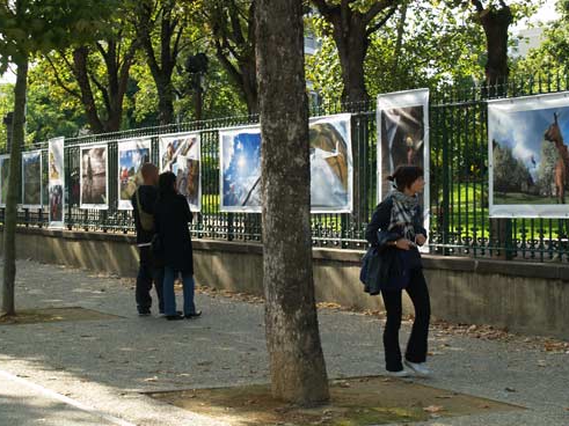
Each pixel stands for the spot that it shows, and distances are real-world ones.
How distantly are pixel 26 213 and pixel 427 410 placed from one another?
20.7 meters

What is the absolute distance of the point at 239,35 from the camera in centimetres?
2776

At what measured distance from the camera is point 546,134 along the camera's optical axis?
11790 millimetres

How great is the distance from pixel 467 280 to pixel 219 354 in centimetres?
333

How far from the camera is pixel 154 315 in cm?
1413

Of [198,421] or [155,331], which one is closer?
[198,421]

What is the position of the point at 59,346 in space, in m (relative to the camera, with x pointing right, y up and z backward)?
(-2.23, -1.33, -11.25)

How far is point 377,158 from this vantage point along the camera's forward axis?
1432 centimetres

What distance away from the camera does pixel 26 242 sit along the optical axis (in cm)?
2640

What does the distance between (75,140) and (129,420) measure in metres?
17.1

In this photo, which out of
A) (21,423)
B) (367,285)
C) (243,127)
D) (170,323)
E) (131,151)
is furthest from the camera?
(131,151)

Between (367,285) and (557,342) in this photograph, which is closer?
(367,285)

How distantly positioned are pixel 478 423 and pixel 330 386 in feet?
5.60

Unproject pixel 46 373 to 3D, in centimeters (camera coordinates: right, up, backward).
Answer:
(-199, -135, -952)

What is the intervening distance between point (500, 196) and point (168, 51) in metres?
20.9

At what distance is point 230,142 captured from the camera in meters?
17.4

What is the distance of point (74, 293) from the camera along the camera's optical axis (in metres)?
17.4

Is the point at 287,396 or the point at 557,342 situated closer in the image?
the point at 287,396

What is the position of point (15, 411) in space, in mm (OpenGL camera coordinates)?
(-1818, -1344, -7661)

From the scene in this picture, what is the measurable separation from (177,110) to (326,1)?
26298 millimetres

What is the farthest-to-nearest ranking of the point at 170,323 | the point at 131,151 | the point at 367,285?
the point at 131,151 → the point at 170,323 → the point at 367,285

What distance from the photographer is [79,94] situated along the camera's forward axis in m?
41.5

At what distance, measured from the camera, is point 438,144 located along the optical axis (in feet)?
43.6
